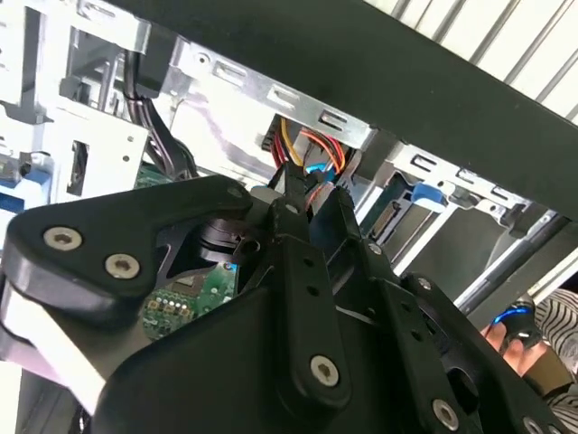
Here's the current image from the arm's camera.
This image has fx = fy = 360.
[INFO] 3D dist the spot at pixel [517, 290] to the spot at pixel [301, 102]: 164 millimetres
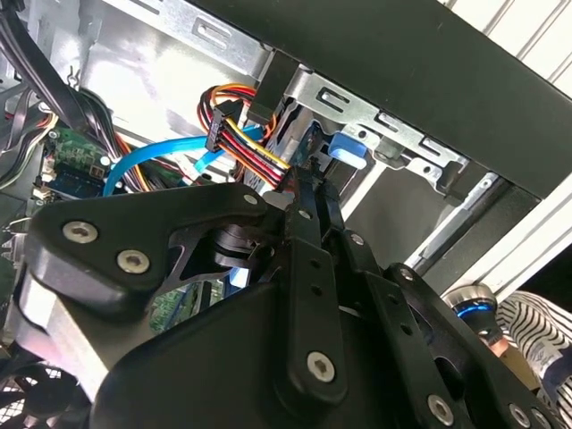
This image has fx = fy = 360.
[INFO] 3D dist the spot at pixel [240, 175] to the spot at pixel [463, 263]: 148 millimetres
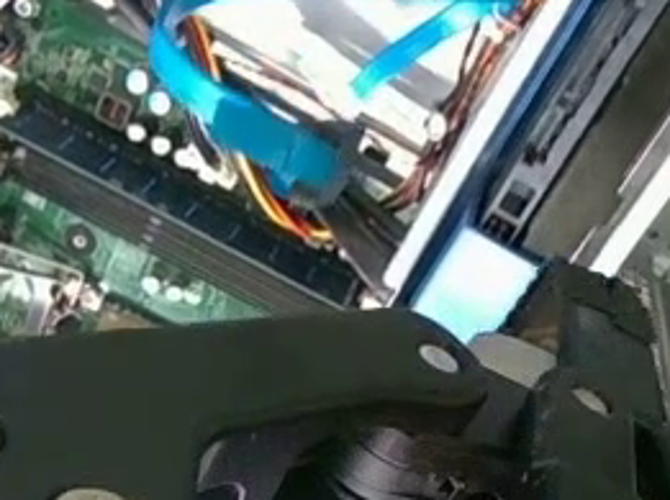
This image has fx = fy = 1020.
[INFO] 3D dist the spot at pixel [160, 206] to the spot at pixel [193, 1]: 148 millimetres
